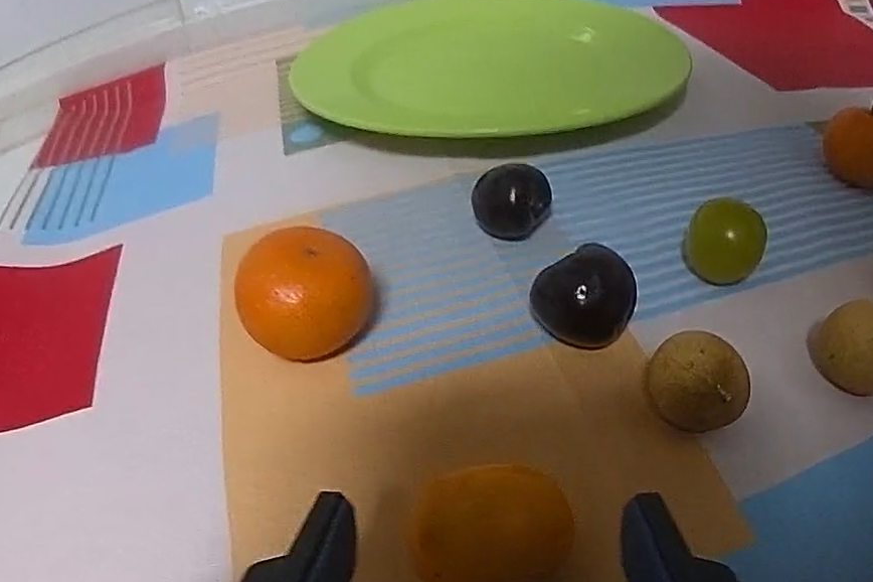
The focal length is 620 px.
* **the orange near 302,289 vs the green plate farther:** The green plate.
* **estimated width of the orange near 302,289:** 0.041 meters.
